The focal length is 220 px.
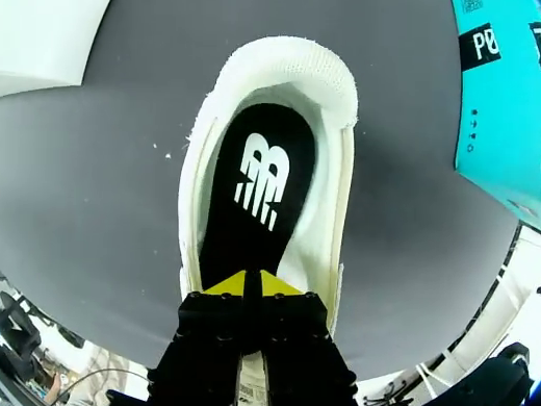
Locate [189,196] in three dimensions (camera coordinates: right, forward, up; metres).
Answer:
(-0.035, 0.092, 0.003)

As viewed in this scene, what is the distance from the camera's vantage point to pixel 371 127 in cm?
17.0

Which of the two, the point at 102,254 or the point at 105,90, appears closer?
the point at 105,90

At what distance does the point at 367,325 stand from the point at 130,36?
421 millimetres

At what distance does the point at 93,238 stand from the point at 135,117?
0.139 meters

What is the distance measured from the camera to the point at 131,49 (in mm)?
131

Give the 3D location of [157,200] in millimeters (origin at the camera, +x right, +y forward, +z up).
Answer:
(-97, 172, 2)

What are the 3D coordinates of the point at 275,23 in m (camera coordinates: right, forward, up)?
(0.007, 0.138, 0.148)

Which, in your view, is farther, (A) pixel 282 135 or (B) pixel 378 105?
(B) pixel 378 105

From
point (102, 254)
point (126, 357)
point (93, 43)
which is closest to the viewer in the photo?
point (93, 43)

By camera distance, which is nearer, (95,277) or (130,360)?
(95,277)

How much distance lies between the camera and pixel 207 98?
0.153 m

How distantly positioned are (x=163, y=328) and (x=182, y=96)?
25.8 cm

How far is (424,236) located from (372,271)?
77 mm

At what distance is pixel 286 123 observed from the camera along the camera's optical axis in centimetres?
11.9

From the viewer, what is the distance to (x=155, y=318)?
0.692 ft

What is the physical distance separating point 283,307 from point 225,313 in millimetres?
23

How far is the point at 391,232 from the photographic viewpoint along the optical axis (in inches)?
7.95

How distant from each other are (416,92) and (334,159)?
16.6 centimetres

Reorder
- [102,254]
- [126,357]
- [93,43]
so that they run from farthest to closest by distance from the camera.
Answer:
[126,357]
[102,254]
[93,43]

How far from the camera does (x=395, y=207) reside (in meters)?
0.194

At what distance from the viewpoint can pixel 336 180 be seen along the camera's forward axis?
3.69 inches

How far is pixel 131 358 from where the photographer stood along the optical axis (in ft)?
0.792
